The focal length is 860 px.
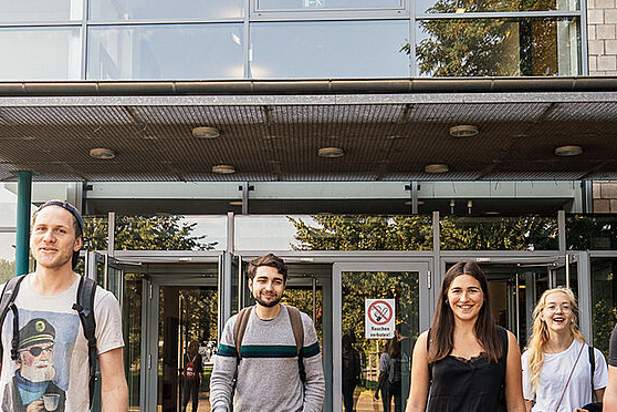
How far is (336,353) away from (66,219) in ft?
22.0

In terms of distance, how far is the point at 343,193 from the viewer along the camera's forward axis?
1157 cm

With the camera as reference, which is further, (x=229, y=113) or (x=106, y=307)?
(x=229, y=113)

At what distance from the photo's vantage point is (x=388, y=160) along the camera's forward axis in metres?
10.3

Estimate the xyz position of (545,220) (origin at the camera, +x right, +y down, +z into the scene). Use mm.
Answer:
(2682, 183, 10019)

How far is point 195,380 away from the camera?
36.7ft

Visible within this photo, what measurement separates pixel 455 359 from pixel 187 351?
24.9 feet

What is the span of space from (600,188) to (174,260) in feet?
18.5

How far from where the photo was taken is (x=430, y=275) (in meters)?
9.80

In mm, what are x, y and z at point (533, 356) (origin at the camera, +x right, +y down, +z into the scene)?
(1287, 867, 5004)

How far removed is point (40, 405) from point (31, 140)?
6246 millimetres

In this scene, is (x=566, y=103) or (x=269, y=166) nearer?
(x=566, y=103)

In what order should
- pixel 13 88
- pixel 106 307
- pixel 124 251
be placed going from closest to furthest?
1. pixel 106 307
2. pixel 13 88
3. pixel 124 251

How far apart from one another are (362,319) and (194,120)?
3122mm

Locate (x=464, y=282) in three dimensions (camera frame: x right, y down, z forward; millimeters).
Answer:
(725, 363, 4064)

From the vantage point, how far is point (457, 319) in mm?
4145

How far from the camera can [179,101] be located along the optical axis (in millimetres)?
7876

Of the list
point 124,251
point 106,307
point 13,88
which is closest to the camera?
point 106,307

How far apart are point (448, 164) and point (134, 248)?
3913mm

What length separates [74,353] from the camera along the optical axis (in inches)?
128

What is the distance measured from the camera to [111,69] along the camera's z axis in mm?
11820

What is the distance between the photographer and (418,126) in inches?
344

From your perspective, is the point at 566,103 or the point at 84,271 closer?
the point at 566,103
